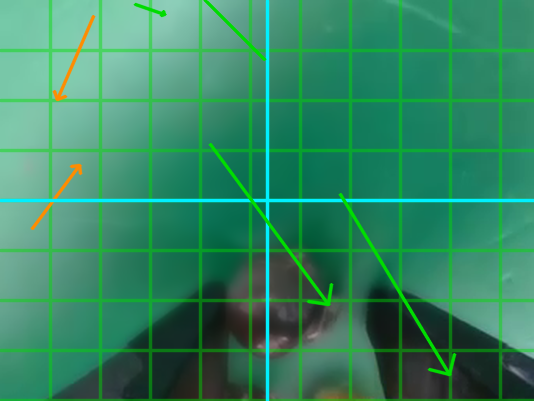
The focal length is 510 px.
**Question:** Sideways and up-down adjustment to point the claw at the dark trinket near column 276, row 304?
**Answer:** Approximately 1 cm to the left and 1 cm up.

